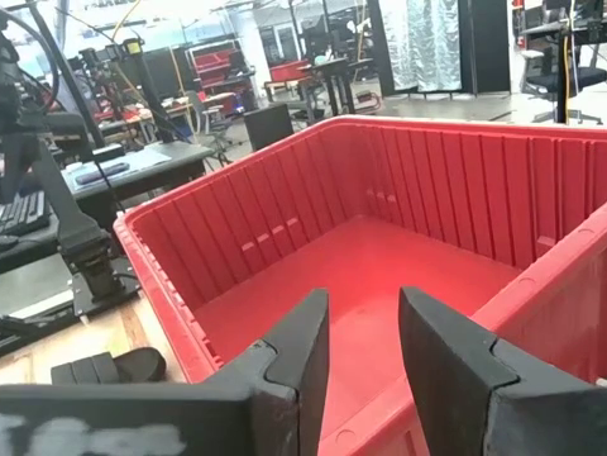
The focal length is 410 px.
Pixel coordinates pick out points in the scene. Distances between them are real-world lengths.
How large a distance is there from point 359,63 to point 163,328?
5772 mm

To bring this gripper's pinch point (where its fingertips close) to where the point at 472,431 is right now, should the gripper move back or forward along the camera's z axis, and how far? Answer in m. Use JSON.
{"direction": "back", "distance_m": 0.044}

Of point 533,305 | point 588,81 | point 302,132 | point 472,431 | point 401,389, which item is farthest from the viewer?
point 588,81

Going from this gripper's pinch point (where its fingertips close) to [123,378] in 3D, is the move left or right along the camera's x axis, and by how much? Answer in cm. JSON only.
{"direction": "left", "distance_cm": 26.0}

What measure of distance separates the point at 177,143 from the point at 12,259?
0.672 m

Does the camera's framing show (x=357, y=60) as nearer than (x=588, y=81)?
No

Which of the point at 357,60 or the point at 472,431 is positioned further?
the point at 357,60

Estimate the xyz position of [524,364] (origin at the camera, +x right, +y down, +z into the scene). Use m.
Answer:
(0.035, 0.022, 0.063)

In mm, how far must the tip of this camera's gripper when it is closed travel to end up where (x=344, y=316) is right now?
496

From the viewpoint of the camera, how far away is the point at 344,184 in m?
0.808

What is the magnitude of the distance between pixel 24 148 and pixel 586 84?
3.781m

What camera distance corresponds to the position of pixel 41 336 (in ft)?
2.532

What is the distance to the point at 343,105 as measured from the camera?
549.3cm

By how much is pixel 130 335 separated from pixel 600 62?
4171mm

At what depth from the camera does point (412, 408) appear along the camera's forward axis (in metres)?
0.196

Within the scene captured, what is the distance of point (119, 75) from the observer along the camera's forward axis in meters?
1.613

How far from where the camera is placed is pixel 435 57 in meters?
5.597

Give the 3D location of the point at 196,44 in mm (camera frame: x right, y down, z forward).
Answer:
(-1315, -2258, 5136)

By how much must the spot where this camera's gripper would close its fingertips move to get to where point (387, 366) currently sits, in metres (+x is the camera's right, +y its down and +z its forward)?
(0.084, 0.146, 0.374)

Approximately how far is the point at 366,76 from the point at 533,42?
11.018ft

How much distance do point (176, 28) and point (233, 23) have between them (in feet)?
2.364

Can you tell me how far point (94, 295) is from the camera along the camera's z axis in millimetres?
815

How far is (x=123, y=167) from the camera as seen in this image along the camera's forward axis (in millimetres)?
1339

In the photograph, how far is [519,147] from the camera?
1.513 ft

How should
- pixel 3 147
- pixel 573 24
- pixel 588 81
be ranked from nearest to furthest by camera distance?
1. pixel 3 147
2. pixel 573 24
3. pixel 588 81

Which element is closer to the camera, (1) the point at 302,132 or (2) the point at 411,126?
(2) the point at 411,126

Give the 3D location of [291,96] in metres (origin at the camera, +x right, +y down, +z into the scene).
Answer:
(-0.159, -1.787, 5.626)
